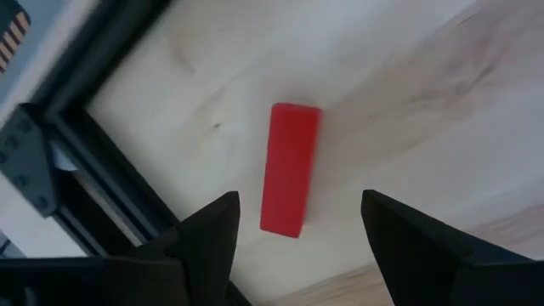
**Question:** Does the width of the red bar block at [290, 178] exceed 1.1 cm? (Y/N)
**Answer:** Y.

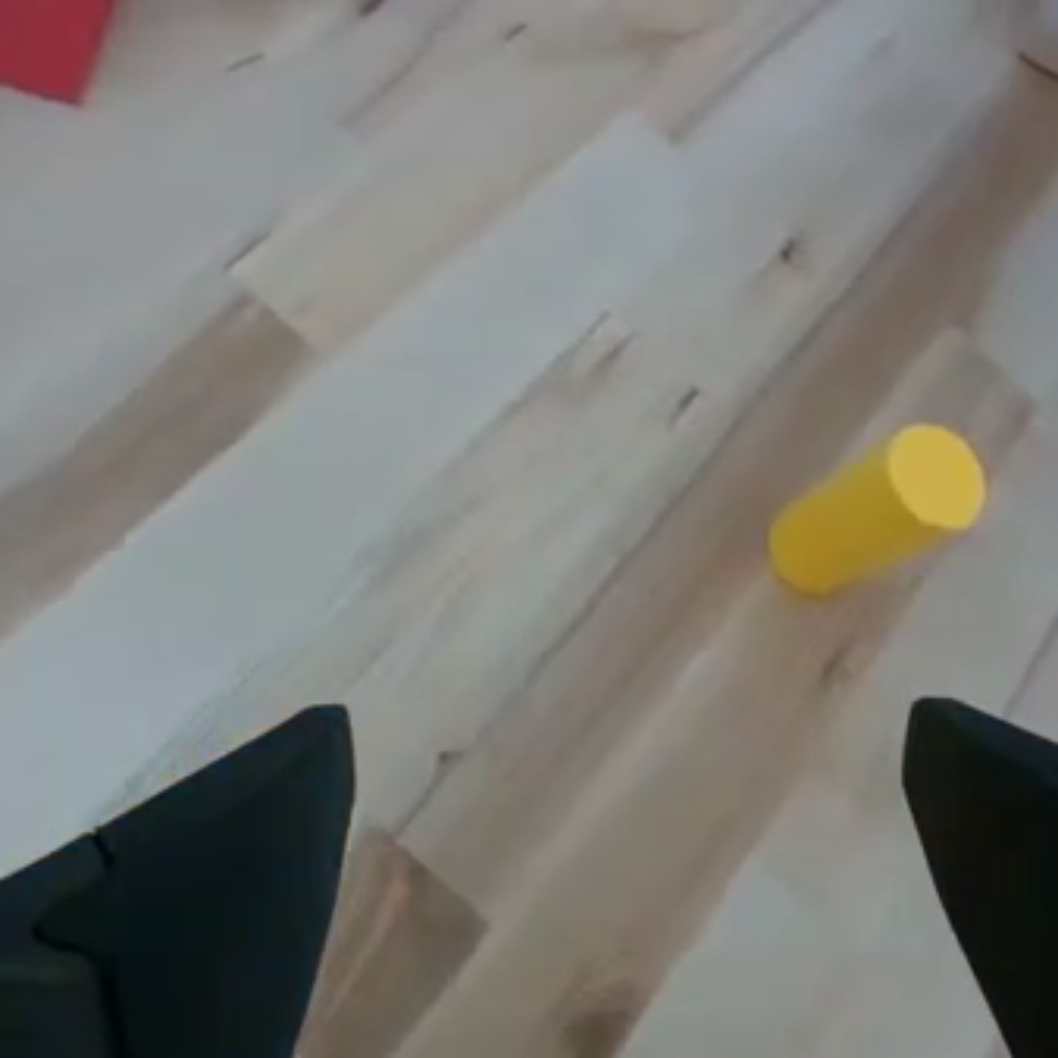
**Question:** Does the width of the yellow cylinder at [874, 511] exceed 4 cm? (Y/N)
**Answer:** N.

